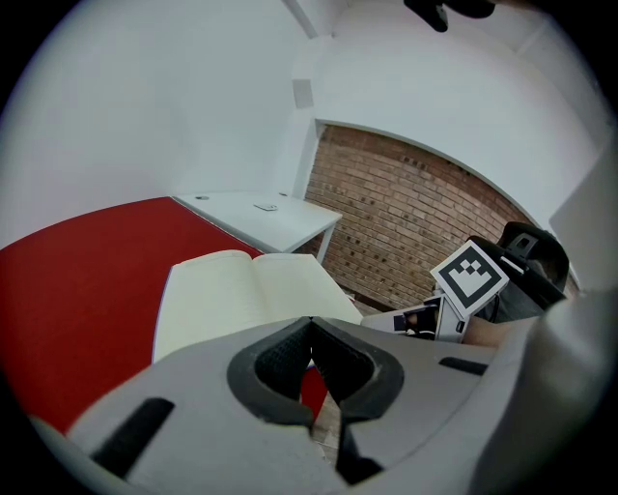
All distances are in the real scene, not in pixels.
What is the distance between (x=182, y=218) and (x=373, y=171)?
1.226 m

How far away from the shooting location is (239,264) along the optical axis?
0.238 m

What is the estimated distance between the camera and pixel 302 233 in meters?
0.479

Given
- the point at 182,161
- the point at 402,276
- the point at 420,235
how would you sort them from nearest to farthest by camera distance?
the point at 182,161, the point at 420,235, the point at 402,276

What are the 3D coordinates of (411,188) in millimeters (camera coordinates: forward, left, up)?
(941, -798, 451)

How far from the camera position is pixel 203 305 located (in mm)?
156

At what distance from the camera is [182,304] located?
14.5 cm

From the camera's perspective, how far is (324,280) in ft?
0.895

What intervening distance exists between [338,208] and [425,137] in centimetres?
85.9

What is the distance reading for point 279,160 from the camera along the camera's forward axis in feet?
3.356

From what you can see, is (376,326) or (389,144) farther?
(389,144)

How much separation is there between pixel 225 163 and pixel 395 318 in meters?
0.910

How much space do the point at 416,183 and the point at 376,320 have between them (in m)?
1.191

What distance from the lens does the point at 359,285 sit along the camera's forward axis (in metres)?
1.361

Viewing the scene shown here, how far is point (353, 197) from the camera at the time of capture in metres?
1.149

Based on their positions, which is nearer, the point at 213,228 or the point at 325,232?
the point at 213,228

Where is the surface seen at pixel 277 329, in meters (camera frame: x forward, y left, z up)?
(0.082, 0.019, -0.051)

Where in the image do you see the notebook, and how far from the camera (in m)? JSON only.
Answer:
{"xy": [252, 285], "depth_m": 0.214}
